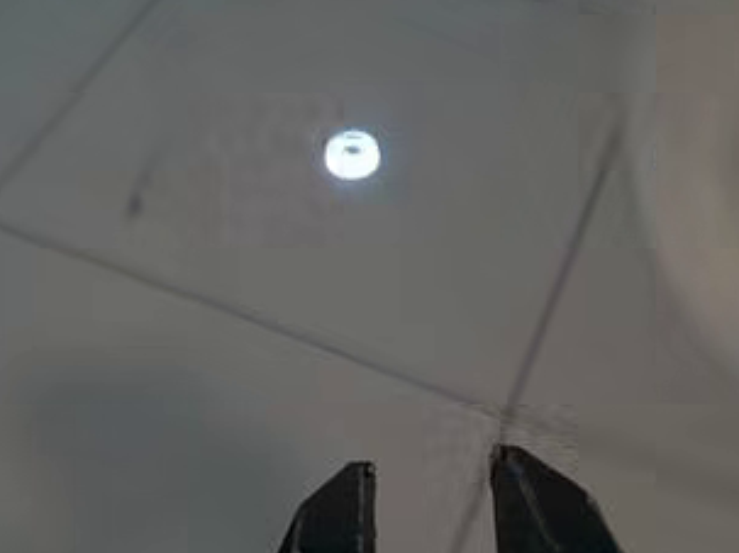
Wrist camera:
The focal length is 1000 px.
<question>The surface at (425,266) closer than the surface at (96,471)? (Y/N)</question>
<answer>N</answer>
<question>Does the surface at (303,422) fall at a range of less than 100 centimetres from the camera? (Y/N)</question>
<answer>Y</answer>
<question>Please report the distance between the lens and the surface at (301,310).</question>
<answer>95.5 centimetres</answer>
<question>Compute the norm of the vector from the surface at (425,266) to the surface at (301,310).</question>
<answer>13.8 centimetres</answer>
